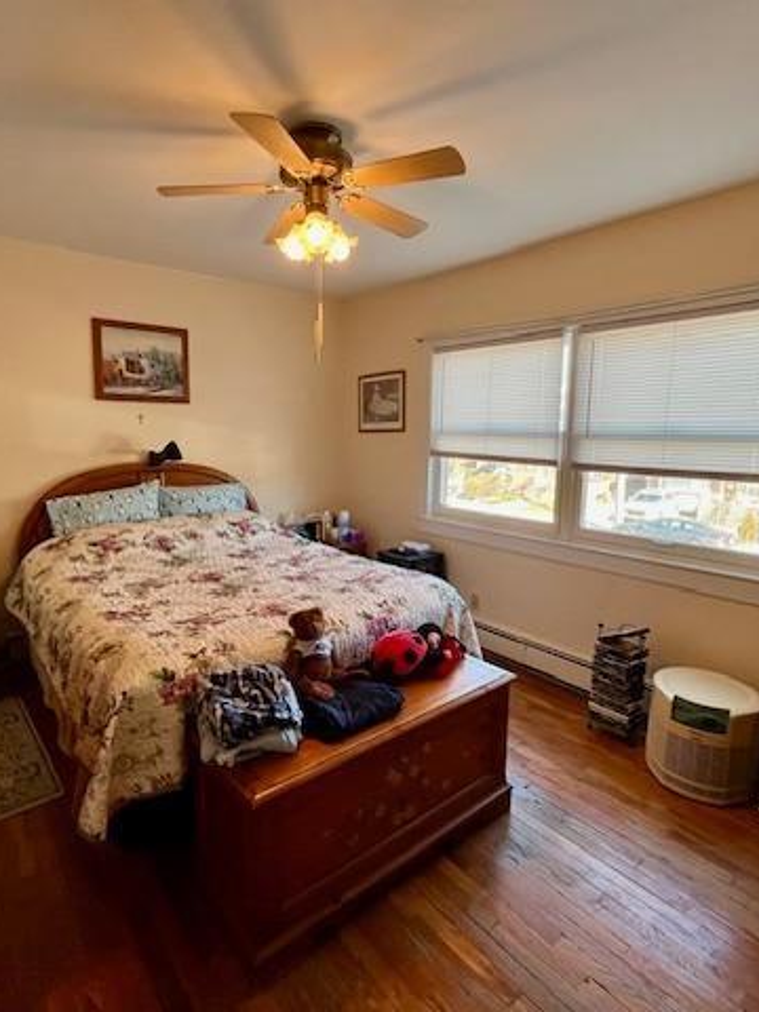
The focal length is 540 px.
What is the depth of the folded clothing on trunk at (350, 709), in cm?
175.8
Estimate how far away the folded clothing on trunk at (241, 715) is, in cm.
158.4
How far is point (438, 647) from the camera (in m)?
2.17
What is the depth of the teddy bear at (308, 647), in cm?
197.1
